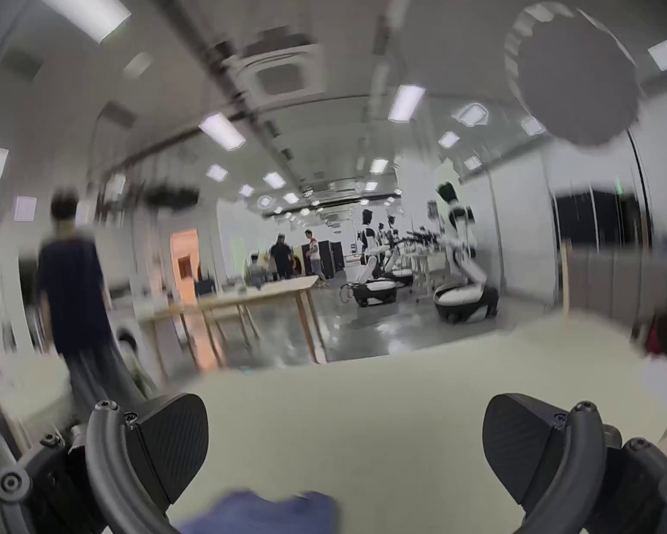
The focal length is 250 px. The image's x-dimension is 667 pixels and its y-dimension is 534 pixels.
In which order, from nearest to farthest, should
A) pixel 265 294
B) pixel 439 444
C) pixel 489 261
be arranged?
pixel 439 444, pixel 265 294, pixel 489 261

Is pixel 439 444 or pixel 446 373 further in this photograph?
pixel 446 373

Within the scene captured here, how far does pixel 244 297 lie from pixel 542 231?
318.8 centimetres

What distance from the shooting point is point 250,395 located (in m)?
0.873

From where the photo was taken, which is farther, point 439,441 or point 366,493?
point 439,441

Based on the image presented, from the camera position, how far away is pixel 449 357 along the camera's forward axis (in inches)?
34.91

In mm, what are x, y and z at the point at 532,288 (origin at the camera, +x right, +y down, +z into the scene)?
(2507, 246, 2411)

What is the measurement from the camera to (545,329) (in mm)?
835

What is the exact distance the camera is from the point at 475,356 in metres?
0.835

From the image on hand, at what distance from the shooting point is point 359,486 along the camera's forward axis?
0.380 meters

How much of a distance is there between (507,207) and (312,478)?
3546mm

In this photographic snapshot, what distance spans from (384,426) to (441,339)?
5.860 ft

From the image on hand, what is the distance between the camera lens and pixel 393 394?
732mm

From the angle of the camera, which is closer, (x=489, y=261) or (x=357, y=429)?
(x=357, y=429)

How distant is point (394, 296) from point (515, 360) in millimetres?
3073

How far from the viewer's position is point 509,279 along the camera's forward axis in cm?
286.6

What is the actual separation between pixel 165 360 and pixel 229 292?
41.61 inches

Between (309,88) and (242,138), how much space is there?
1898mm

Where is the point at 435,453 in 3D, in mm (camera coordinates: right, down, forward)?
(231, 430, 423)

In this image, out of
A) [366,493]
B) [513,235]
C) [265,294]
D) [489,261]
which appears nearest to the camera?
[366,493]

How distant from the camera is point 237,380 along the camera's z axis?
102.1cm

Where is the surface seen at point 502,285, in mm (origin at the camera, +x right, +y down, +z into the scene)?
(2477, 250, 3035)

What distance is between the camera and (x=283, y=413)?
724mm
